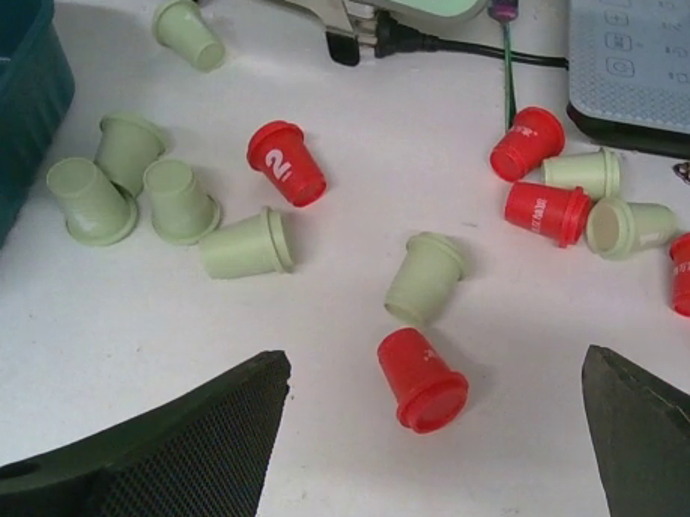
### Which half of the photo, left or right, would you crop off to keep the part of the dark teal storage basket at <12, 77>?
Right.

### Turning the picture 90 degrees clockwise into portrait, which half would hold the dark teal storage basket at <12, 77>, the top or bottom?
Top.

